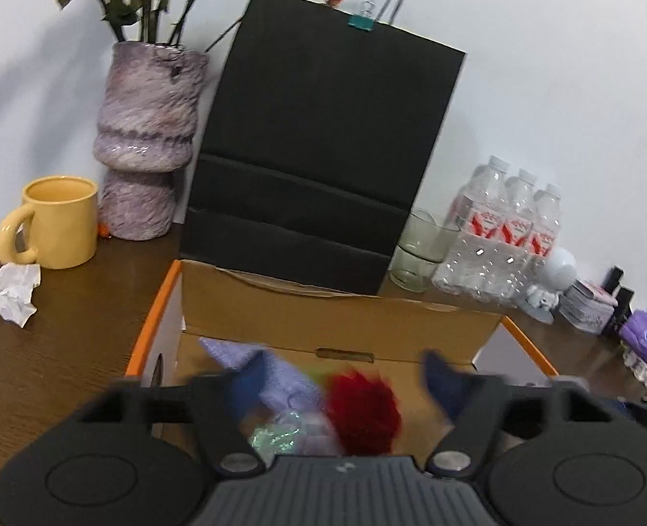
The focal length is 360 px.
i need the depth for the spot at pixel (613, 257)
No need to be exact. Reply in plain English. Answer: 61 cm.
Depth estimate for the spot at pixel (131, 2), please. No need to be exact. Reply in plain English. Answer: Close to 29 cm.
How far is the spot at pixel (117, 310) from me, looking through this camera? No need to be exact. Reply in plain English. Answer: Roughly 30 cm from the viewpoint.
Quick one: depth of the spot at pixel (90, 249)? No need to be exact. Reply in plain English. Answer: About 35 cm.
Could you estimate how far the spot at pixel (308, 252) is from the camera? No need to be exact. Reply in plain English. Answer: Somewhere near 44 cm.
